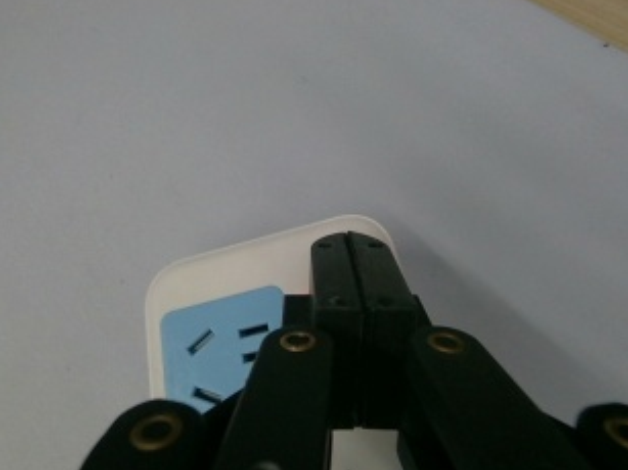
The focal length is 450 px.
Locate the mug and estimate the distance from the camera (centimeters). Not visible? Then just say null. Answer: null
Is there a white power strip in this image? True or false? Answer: True
